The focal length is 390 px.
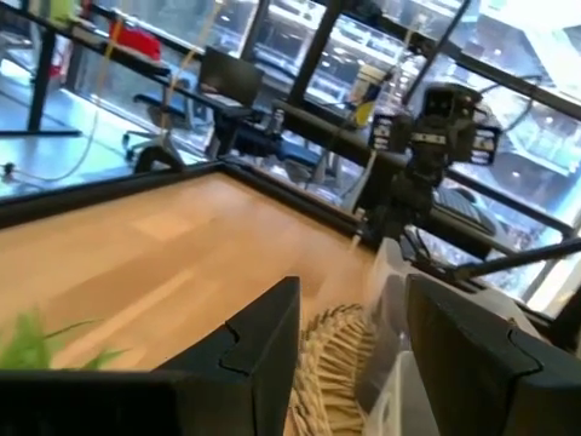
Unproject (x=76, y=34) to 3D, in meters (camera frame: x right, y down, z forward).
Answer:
(-1.115, -0.959, 2.085)

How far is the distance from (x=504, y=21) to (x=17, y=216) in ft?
12.510

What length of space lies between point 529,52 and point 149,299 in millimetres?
3807

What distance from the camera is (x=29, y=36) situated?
341.1 centimetres

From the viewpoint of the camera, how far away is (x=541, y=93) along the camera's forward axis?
10.651ft

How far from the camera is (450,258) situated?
793mm

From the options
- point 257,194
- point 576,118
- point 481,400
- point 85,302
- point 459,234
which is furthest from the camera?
point 576,118

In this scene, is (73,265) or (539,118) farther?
(539,118)

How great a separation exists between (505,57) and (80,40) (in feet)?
10.373

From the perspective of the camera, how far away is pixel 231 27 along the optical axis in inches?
137.70

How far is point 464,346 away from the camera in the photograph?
6.7cm

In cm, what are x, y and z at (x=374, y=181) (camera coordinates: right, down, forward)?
(22.9, -10.0, 105.6)

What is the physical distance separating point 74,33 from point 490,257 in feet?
7.385

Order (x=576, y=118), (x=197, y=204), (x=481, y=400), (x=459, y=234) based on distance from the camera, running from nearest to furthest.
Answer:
(x=481, y=400)
(x=197, y=204)
(x=459, y=234)
(x=576, y=118)

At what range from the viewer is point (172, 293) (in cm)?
39.1

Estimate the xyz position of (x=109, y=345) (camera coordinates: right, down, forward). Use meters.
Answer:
(-0.138, 0.098, 0.303)

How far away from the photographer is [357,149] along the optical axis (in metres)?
1.079

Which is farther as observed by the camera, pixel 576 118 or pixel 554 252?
pixel 576 118

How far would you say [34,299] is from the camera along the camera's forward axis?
31.3 cm

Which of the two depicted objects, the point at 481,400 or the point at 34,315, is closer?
the point at 481,400

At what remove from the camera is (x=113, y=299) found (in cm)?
35.0

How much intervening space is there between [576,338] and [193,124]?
9.634 ft

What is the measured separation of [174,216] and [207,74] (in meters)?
2.055
